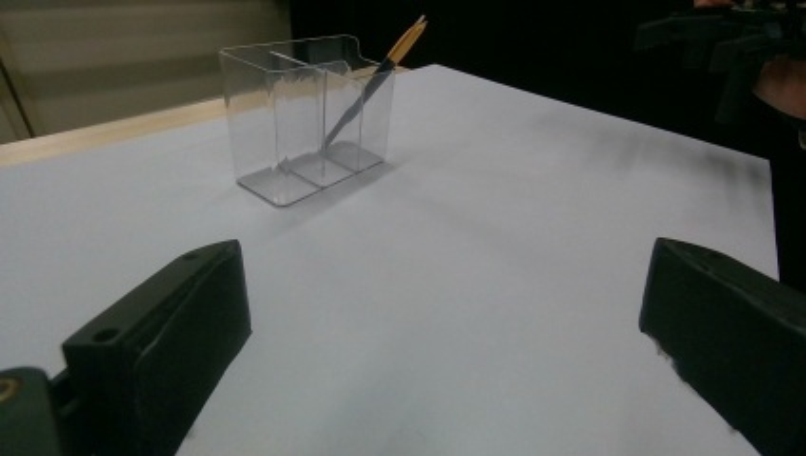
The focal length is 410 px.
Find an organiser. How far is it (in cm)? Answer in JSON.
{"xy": [307, 90], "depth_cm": 27.7}
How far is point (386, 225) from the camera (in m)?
0.308
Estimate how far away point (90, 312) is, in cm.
21.2
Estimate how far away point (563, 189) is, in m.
0.389
